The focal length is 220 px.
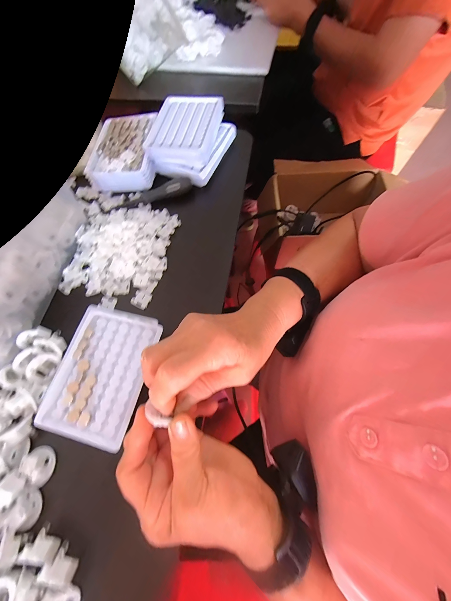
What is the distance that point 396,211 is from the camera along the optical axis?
9.16 inches

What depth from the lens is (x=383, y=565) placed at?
14.7 cm

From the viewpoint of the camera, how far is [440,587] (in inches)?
4.93

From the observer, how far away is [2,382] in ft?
0.793

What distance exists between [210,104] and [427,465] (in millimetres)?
503

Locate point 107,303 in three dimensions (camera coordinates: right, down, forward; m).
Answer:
(-0.157, 0.003, 0.297)

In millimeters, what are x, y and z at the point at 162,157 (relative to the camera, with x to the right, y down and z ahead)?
(-96, -219, 343)

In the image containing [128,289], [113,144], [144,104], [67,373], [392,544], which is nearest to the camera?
[392,544]

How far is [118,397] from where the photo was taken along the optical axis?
0.242 metres

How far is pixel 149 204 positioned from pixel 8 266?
19.9 cm

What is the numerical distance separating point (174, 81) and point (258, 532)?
2.555 feet

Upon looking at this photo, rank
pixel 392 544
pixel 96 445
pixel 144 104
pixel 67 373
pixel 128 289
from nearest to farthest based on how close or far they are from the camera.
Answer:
1. pixel 392 544
2. pixel 96 445
3. pixel 67 373
4. pixel 128 289
5. pixel 144 104

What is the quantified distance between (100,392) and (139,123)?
416 millimetres

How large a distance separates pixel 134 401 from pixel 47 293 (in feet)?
0.653

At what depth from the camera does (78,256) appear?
322 millimetres

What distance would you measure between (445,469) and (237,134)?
1.600ft

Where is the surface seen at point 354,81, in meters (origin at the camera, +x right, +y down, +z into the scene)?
(0.303, -0.514, 0.527)

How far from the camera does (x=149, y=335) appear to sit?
263 mm

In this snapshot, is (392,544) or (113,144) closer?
(392,544)

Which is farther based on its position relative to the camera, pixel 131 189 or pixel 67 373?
pixel 131 189

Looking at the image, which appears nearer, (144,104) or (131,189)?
(131,189)

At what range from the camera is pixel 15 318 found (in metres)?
0.264

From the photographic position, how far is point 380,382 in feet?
0.576
